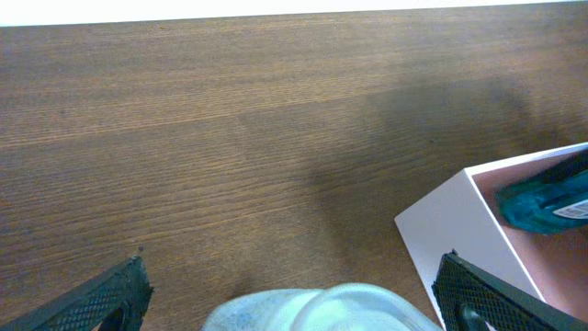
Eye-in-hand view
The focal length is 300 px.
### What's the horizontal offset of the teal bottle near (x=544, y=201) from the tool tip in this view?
21.3 cm right.

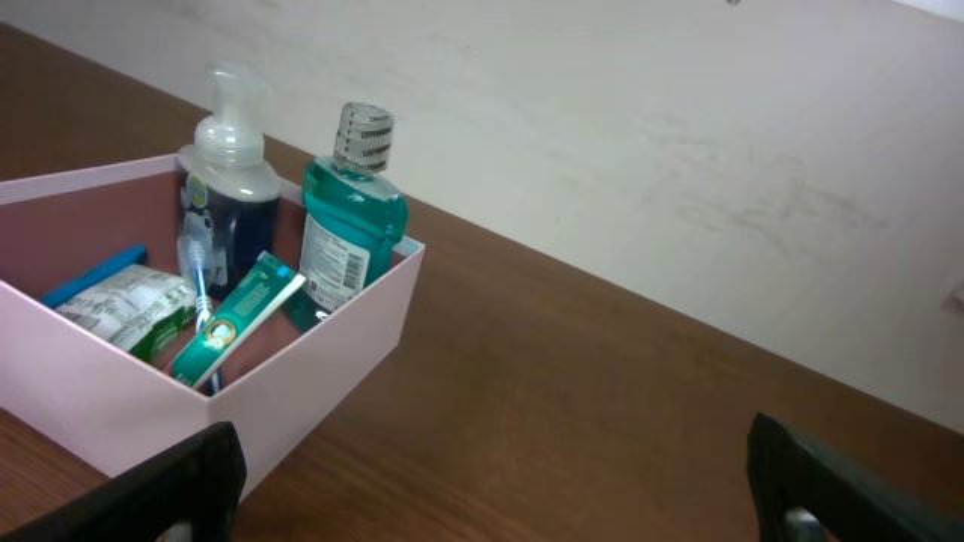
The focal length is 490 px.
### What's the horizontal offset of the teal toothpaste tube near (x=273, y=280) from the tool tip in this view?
13.9 cm left.

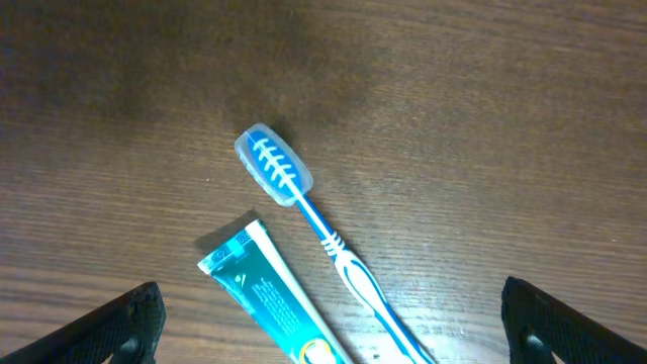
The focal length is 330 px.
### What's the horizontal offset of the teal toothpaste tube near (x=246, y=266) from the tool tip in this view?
3.5 cm left.

